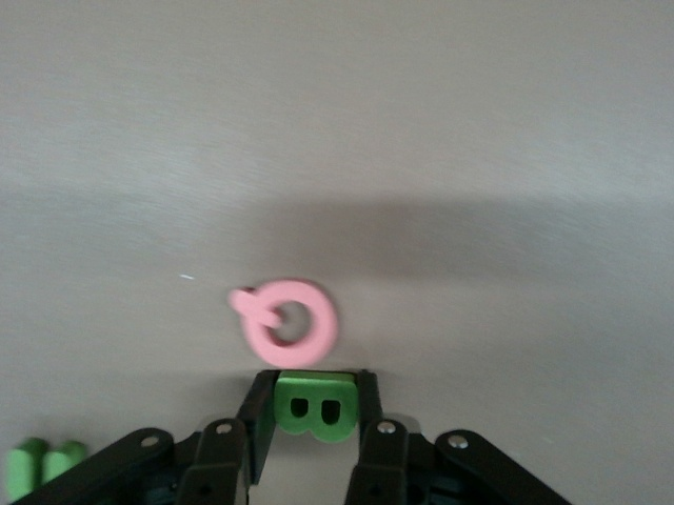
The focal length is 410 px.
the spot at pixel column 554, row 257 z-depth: 157 millimeters.
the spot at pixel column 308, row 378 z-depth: 150 millimeters.
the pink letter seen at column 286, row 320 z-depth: 156 millimeters.
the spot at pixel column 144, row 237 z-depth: 152 millimeters.
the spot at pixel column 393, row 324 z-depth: 158 millimeters.
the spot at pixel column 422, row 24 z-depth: 145 millimeters.
